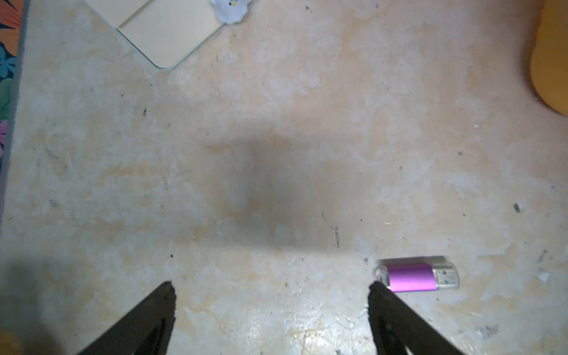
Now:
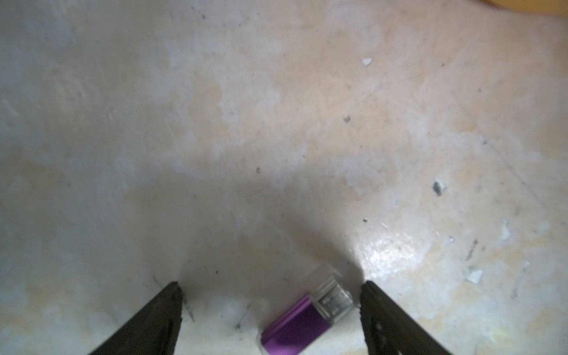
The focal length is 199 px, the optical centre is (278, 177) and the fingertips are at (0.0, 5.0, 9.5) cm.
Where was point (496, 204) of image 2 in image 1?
[561, 229]
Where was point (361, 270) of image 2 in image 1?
[457, 247]
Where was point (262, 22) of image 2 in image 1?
[418, 96]
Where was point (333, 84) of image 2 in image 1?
[454, 133]
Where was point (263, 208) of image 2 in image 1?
[399, 190]
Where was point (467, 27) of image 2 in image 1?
[542, 121]
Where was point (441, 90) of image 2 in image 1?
[523, 150]
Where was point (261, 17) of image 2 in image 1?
[418, 93]
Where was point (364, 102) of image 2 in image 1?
[471, 146]
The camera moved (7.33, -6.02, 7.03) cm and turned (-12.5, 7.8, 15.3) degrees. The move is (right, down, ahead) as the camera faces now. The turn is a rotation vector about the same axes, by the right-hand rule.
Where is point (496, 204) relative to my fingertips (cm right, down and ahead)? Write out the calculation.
Match in image 1: (561, 229)
Lens distortion: small
With the camera's turn undone = (561, 229) rotated by (12.5, -7.8, -15.3) degrees = (491, 119)
Disparity in y = 119 − 204 = -85 px
Pixels from centre = 119 − 177 = -58 px
Depth = (focal length × move down − pixels from centre × move ahead) / disparity = (199 × (-6.02) − (-58) × 7.03) / (-85) = (-1197.98 − (-407.74)) / (-85) = -790.24 / (-85) = 9.3 cm
Right of the camera = (x − centre x) × depth / focal length = (496 − 278) × 9.3 / 199 = 10.2 cm
Down from the camera = (y − centre y) × depth / focal length = (204 − 177) × 9.3 / 199 = 1.3 cm
Offset = (right, down, depth) − fingertips = (10.2, 1.3, 9.3) − (0.0, 5.0, 9.5) = (10.2, -3.7, -0.2) cm
Between the fingers? no
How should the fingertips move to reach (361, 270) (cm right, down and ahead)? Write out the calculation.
Match in image 1: (457, 247)
Lens distortion: small
With the camera's turn undone = (457, 247) rotated by (12.5, -7.8, -15.3) degrees = (415, 157)
Disparity in y = 157 − 270 = -113 px
Pixels from centre = 157 − 177 = -20 px
Depth = (focal length × move down − pixels from centre × move ahead) / disparity = (199 × (-6.02) − (-20) × 7.03) / (-113) = (-1197.98 − (-140.6)) / (-113) = -1057.38 / (-113) = 9.4 cm
Right of the camera ≈ 4.0 cm
Down from the camera ≈ 4.1 cm
Offset = (right, down, depth) − fingertips = (4.0, 4.1, 9.4) − (0.0, 5.0, 9.5) = (4.0, -0.9, -0.1) cm
Between the fingers? maybe
